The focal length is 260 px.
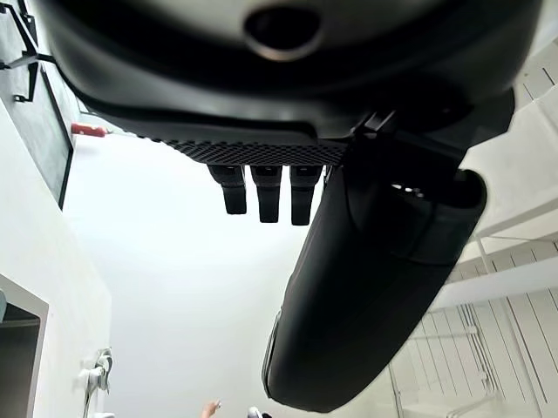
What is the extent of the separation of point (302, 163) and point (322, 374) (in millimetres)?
69

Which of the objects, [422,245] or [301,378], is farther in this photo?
[301,378]

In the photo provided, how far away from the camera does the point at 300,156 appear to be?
7.5 centimetres

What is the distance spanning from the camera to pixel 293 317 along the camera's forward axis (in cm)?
8.4

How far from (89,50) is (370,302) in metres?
0.080

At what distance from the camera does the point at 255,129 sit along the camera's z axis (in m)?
0.058

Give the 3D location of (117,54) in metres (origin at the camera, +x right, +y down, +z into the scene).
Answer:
(-0.030, -0.029, 0.046)

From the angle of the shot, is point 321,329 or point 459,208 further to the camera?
point 321,329

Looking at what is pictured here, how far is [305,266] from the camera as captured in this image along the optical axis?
7.9 centimetres

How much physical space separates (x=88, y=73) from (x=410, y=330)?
99 mm

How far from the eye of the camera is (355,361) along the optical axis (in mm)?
83

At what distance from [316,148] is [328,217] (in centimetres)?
1.8

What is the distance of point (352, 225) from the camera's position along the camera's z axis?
0.207 ft

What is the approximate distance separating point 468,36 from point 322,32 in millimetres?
23

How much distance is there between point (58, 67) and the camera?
0.177 ft

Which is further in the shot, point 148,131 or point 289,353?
point 289,353

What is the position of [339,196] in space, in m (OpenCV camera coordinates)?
(0.012, -0.006, 0.066)

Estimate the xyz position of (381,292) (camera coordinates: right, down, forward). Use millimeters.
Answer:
(24, 19, 69)

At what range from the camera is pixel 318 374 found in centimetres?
8.8

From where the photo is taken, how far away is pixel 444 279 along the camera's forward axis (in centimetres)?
6.7

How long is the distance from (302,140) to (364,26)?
0.024 meters
